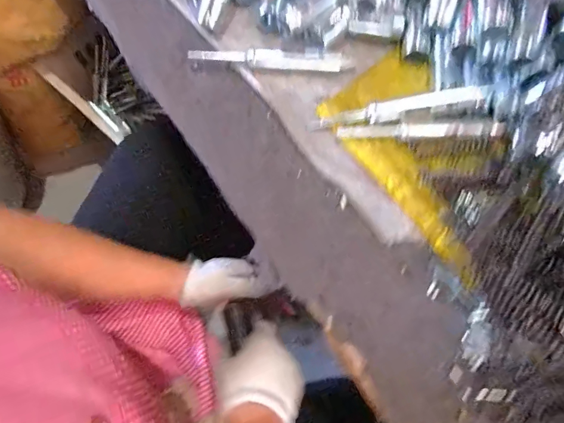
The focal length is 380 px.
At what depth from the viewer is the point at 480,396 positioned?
0.289 metres

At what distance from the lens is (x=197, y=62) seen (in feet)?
1.183

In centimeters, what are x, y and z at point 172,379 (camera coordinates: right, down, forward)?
(-13.6, 20.8, 46.2)

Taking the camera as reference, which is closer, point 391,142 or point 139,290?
point 391,142

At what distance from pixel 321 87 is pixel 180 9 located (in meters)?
0.165

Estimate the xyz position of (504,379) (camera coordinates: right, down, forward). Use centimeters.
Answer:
(17.2, 13.0, 28.8)

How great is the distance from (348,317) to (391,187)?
0.385 feet

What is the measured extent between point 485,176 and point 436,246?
77mm

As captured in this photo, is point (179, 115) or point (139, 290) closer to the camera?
point (179, 115)

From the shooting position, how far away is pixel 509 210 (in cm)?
31.4

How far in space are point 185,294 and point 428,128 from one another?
0.304 metres

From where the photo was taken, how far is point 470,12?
1.107 ft

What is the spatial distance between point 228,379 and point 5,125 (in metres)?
0.842

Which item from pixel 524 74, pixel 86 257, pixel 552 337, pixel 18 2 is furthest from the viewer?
pixel 18 2

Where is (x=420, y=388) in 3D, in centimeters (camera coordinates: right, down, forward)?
(10.9, 13.9, 29.3)

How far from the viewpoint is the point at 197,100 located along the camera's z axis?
36.4 centimetres

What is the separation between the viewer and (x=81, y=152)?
38.95 inches

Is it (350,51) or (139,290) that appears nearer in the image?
(350,51)

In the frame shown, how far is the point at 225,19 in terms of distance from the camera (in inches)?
14.71

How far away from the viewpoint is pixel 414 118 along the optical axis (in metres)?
0.332

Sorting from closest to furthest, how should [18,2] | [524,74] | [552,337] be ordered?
[552,337]
[524,74]
[18,2]

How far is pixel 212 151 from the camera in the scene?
1.166 feet

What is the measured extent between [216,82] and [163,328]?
0.311m
